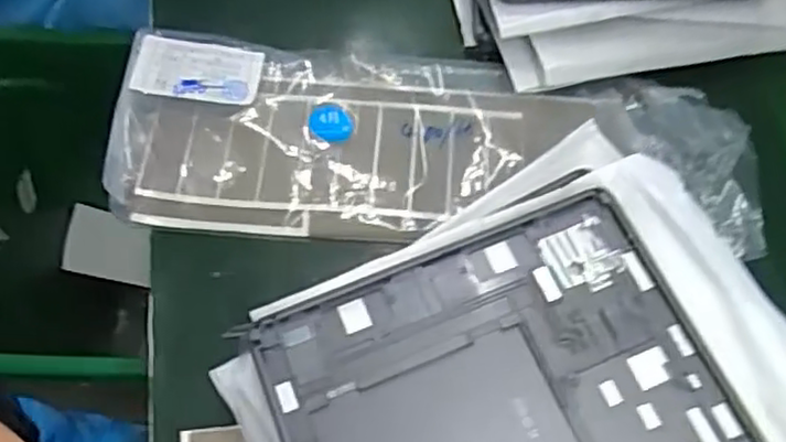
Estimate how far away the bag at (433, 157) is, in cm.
44.6
